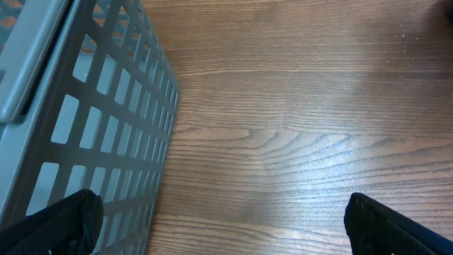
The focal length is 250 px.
Are the gripper fingertips closer than 4.3 cm to the grey basket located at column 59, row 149?
Answer:
No.
